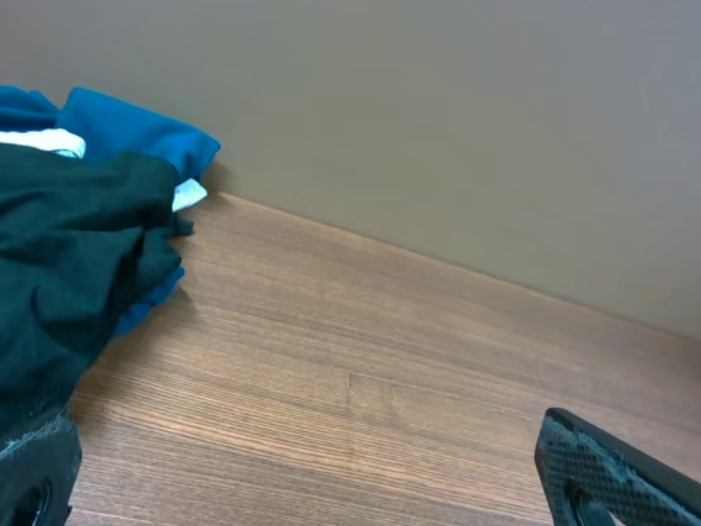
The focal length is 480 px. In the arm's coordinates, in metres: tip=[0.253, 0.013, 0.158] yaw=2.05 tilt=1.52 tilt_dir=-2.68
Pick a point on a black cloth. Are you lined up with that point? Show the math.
Black cloth: pixel (8, 249)
Going straight down, the gripper lands: below the picture
Offset right in the picture ~ -0.163 m
Offset up in the picture ~ 0.198 m
Picture right, in the arm's axes = (cos(yaw), sin(yaw)) = (cos(2.05), sin(2.05)) = (-0.461, 0.887)
Picture up, in the arm's axes = (-sin(yaw), cos(yaw)) = (-0.887, -0.461)
Move = offset right * picture right + offset up * picture up = -0.163 * (-0.461, 0.887) + 0.198 * (-0.887, -0.461) = (-0.100, -0.236) m
New position = tip + move = (0.253, 0.013) + (-0.100, -0.236) = (0.153, -0.223) m
Distance to move = sqrt((-0.100)**2 + (-0.236)**2) = 0.256 m
Lined up (within 0.02 m)? 0.256 >= 0.02, so no
